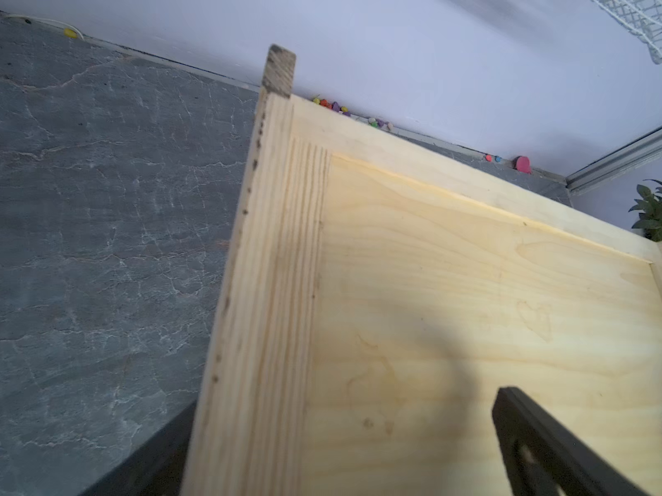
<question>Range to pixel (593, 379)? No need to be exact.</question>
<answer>126 mm.</answer>
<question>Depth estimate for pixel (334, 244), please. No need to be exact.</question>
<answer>98 mm.</answer>
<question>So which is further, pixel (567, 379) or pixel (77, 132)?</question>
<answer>Pixel (77, 132).</answer>
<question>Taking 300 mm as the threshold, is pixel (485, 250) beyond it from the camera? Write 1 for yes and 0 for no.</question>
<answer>0</answer>
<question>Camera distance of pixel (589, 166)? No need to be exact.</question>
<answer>584 mm.</answer>
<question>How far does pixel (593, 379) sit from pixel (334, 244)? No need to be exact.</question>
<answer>146 mm.</answer>
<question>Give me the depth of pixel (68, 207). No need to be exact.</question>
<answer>261 mm.</answer>
